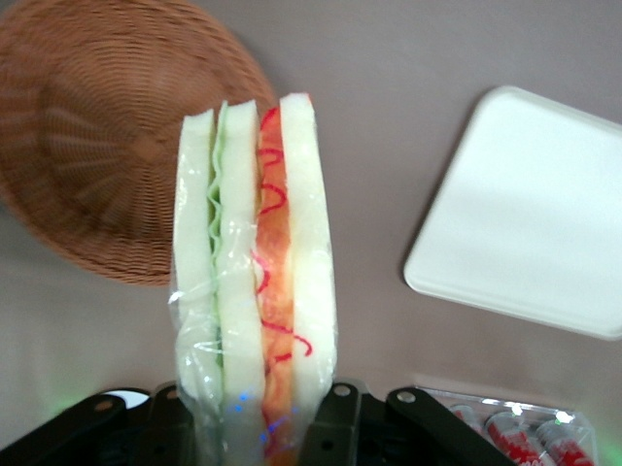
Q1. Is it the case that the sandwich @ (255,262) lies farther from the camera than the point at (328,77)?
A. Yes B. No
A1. B

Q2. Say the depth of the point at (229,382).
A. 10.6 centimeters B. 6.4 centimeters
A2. A

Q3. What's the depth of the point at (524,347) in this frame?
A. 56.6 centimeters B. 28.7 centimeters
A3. A

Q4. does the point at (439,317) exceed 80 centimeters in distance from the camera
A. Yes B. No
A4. B

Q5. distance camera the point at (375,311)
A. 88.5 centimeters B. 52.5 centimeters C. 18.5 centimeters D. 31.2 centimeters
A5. B

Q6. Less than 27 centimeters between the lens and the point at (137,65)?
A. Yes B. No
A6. B

